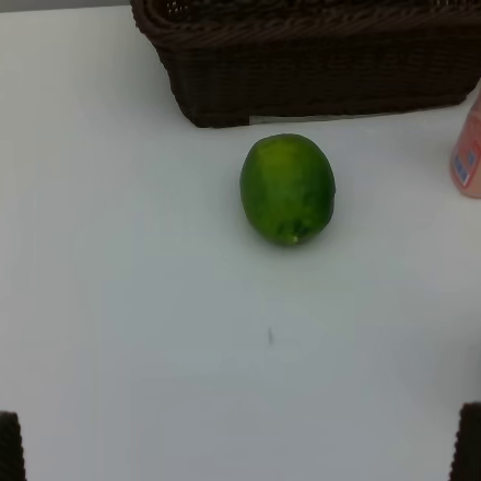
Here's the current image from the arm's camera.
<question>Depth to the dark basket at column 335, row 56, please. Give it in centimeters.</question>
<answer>It's roughly 46.4 cm from the lens.</answer>
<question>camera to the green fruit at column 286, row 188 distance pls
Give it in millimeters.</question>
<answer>The camera is 418 mm from the green fruit at column 286, row 188.</answer>
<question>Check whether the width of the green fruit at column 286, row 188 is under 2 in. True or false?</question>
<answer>false</answer>
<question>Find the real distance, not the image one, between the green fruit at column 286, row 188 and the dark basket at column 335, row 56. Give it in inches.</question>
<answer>Roughly 4.5 in in a straight line.</answer>
